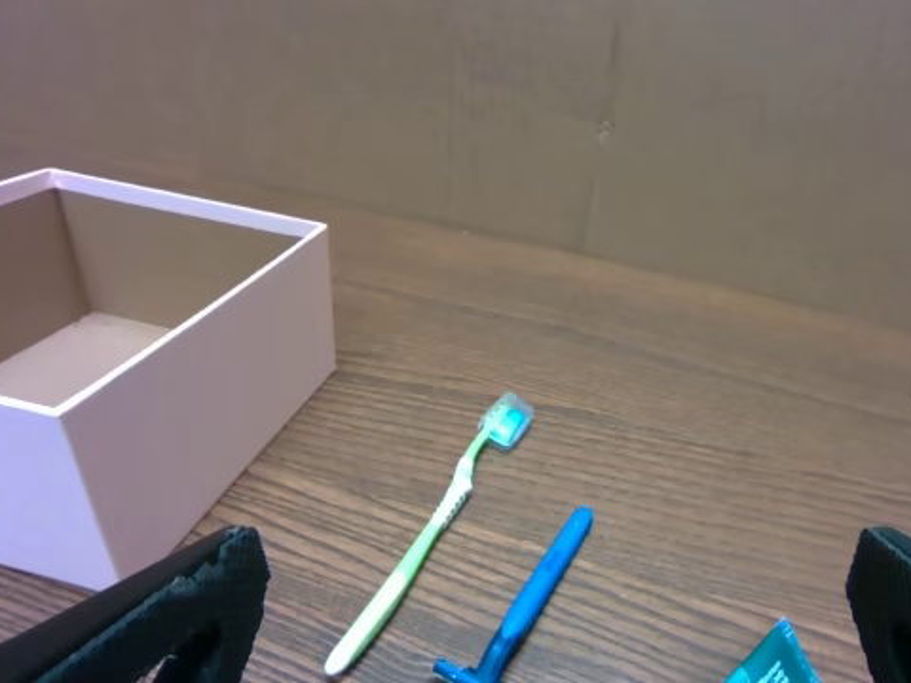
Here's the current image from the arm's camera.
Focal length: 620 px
The off-center distance of the green toothbrush at (505,420) from the gripper centerline is 1.1 inches left.
Moving straight along its axis, the tool tip reaches the level of the green toothbrush at (505,420) after 9.8 inches.
